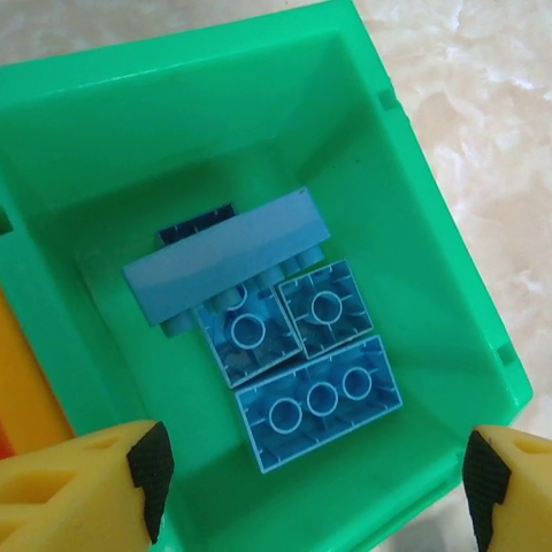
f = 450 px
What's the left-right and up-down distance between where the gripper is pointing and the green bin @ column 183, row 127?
Roughly 4.7 centimetres to the left and 5.1 centimetres up.
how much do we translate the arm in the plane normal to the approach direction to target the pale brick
Jog 2.7 centimetres to the left and 1.8 centimetres up.
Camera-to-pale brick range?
Close to 13.8 centimetres.
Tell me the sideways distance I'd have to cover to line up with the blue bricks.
Close to 0.1 centimetres to the right.
